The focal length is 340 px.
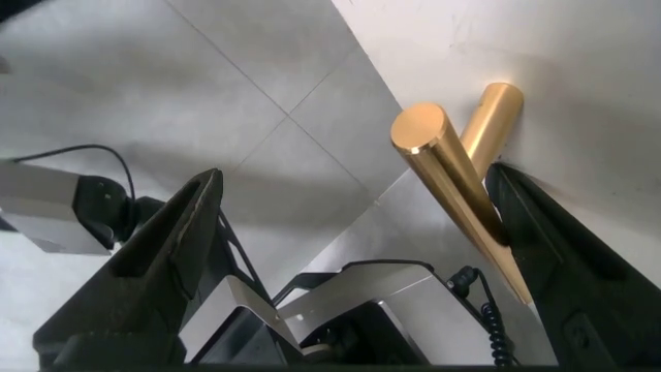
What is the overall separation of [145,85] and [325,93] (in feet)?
1.041

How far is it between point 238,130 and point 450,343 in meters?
0.514

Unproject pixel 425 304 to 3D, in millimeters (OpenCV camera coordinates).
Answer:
(150, 187, 526)

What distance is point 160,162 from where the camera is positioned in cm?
64.1

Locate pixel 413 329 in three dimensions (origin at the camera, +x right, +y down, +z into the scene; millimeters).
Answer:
(131, 224, 521)

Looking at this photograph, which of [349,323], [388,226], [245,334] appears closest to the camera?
[245,334]

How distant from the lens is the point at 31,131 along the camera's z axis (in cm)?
53.0

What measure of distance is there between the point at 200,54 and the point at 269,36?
116 mm

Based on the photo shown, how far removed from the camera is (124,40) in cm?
50.8

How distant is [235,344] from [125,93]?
43.6 centimetres

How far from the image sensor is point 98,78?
1.721 feet

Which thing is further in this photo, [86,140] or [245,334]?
[86,140]

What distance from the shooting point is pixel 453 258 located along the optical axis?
2.471 ft

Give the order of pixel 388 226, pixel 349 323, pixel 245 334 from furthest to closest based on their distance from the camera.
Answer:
pixel 388 226 → pixel 349 323 → pixel 245 334

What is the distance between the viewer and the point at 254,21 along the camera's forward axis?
545mm

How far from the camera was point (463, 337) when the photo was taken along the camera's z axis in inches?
18.56

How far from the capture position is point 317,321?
58.1cm

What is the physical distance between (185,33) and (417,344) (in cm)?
59.9

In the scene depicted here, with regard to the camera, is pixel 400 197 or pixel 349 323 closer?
pixel 349 323

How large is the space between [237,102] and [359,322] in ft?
1.449

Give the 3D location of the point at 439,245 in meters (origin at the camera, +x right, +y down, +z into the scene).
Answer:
(0.258, 0.142, 0.787)

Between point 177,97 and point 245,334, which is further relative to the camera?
point 177,97

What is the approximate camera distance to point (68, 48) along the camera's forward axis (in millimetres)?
490
